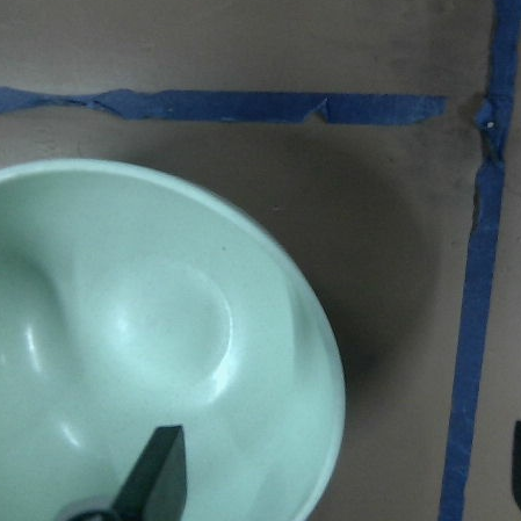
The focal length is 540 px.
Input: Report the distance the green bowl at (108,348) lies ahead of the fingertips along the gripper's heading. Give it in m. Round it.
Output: 0.04m.
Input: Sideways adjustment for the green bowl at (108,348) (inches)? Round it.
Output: Left by 3in.
